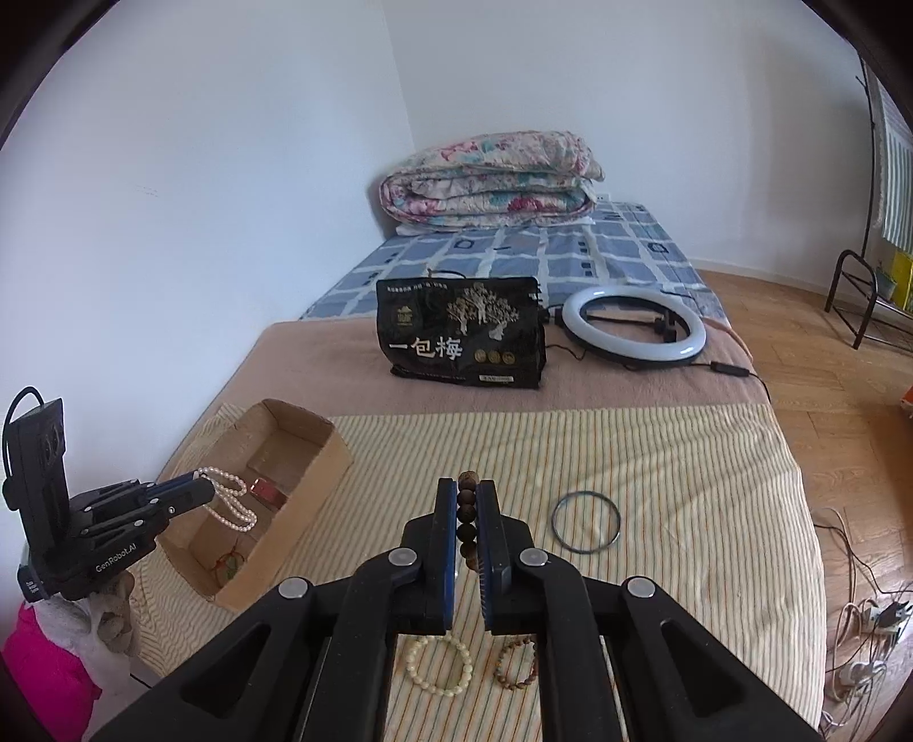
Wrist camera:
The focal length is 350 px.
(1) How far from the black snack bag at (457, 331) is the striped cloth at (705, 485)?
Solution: About 37cm
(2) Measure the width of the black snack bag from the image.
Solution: About 15cm
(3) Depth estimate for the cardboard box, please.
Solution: About 46cm
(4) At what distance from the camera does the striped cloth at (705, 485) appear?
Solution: About 31cm
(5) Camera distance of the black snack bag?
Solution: About 47cm
